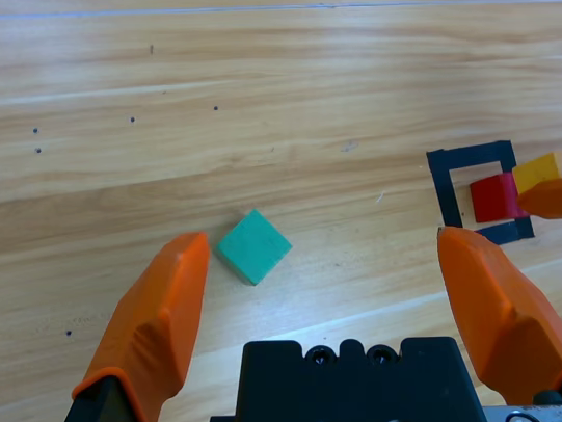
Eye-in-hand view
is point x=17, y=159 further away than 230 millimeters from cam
Yes.
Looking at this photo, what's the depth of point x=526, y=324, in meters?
Roughly 0.090 meters.
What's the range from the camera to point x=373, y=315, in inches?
Roughly 13.7 inches.
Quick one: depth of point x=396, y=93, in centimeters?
Roughly 39.0 centimeters.
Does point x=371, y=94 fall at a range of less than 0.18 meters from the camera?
No.
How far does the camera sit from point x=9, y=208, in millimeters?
Roughly 300 millimeters.
